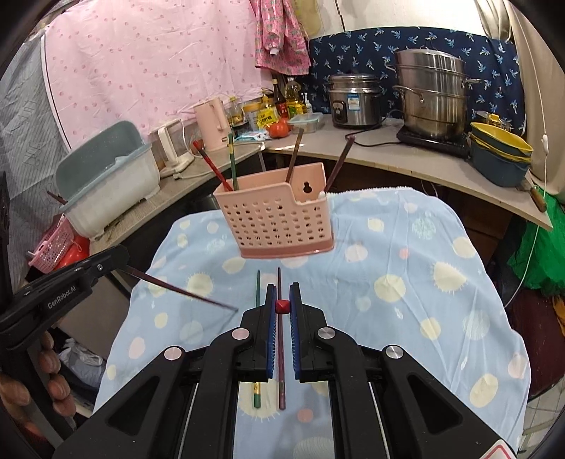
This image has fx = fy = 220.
range to point (299,197) - 397 mm.
point (134,167) depth from viewpoint - 570 mm.
farther of point (386,208) and point (107,216) - Point (107,216).
point (280,376) z distance from camera - 241 mm.
